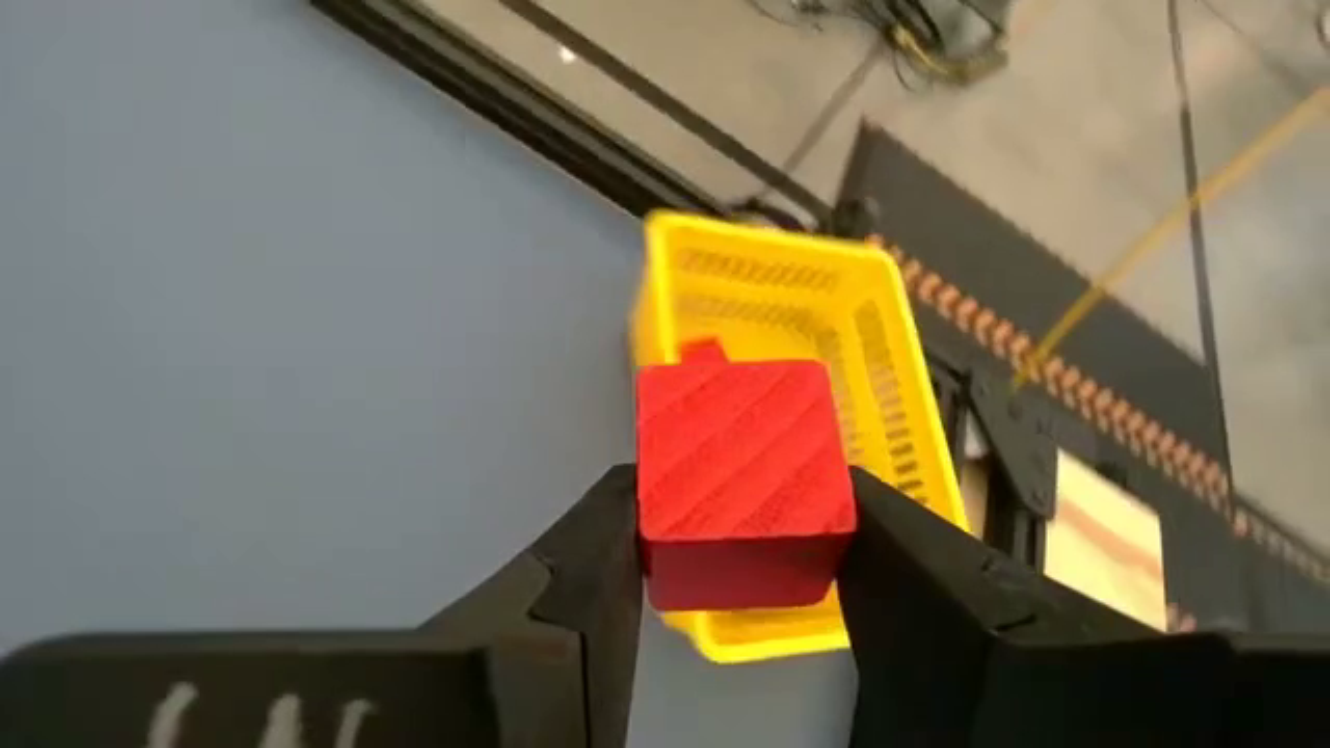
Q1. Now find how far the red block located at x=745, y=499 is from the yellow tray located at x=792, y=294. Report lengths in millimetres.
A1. Approximately 210 millimetres

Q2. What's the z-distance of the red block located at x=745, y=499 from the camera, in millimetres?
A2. Approximately 92 millimetres

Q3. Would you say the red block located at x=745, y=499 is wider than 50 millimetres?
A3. No

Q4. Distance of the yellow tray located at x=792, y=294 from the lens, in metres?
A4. Approximately 0.290 metres

